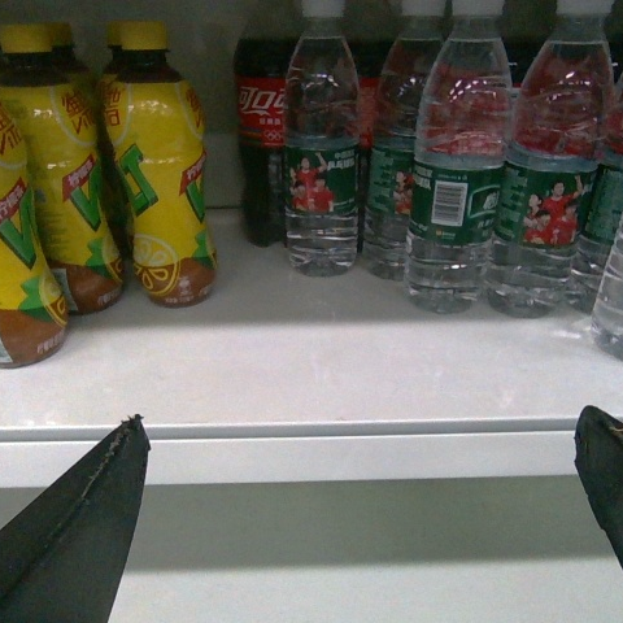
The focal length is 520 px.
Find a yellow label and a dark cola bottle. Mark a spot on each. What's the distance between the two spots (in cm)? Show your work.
Yellow label: pixel (53, 116), depth: about 33.5 cm
Dark cola bottle: pixel (269, 64), depth: about 43.5 cm
Gap in the image plane: about 15.6 cm
Depth gap = 43.5 - 33.5 = 10.0 cm
Distance = sqrt(gap in the image plane^2 + depth gap^2) = sqrt(15.6^2 + 10.0^2) = 18.5 cm
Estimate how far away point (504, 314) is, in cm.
41.6
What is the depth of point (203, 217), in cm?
41.0
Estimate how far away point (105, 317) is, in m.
0.416
